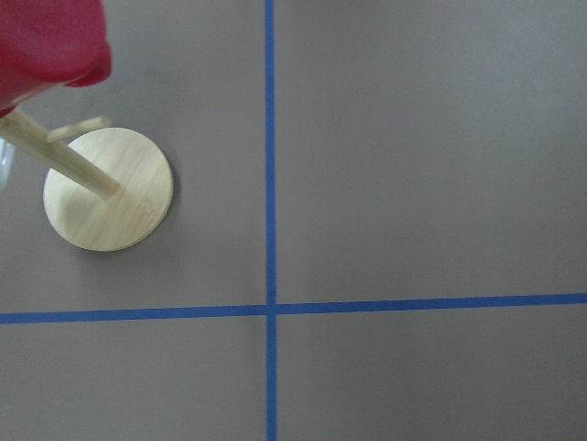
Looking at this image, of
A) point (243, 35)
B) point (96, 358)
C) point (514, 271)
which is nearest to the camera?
point (96, 358)

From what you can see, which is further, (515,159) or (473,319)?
(515,159)

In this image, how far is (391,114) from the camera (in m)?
0.474

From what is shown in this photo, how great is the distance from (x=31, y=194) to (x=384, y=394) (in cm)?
40.8

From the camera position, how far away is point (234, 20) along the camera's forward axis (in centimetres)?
48.5

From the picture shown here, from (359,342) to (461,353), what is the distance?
105 mm

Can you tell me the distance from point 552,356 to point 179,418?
1.239 feet

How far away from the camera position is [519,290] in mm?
445

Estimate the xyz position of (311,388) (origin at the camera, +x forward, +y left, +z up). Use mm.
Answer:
(417, -17, -161)

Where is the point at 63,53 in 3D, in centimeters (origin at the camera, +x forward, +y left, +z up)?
(20.1, 10.9, 8.0)

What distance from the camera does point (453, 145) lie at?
47.1 centimetres

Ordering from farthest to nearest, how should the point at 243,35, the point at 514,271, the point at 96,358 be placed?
the point at 243,35 > the point at 514,271 > the point at 96,358

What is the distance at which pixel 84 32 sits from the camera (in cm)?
21.0

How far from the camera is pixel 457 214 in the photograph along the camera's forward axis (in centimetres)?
45.7

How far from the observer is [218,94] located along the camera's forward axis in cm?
46.8

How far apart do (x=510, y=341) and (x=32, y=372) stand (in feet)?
1.550

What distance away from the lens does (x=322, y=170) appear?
458mm

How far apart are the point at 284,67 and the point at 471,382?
0.386 m

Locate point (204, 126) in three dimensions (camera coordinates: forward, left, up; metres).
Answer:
(0.461, 0.096, 0.104)

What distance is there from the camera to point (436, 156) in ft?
1.532

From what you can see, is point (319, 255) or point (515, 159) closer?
point (319, 255)

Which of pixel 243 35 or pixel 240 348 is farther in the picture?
pixel 243 35

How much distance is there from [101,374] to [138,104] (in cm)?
27.9
